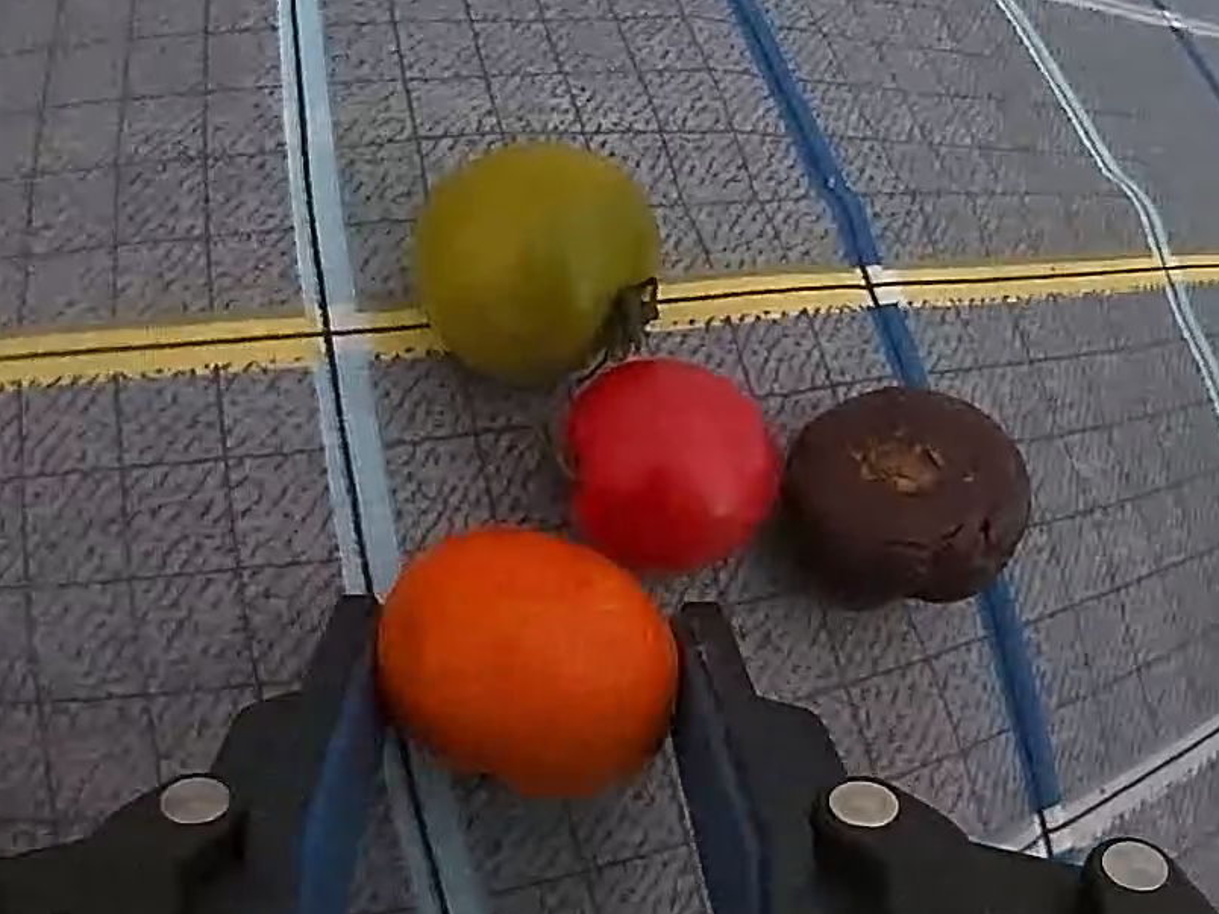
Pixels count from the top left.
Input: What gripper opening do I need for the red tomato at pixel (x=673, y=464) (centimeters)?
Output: 3.1 centimeters
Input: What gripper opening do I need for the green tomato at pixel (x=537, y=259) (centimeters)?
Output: 3.6 centimeters
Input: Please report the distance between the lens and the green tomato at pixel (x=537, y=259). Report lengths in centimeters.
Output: 12.6 centimeters
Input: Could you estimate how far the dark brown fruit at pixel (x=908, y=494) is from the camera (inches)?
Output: 5.0 inches
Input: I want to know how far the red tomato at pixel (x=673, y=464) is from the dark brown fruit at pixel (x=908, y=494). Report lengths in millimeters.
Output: 37 millimeters
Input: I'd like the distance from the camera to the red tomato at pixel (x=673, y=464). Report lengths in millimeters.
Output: 120 millimeters
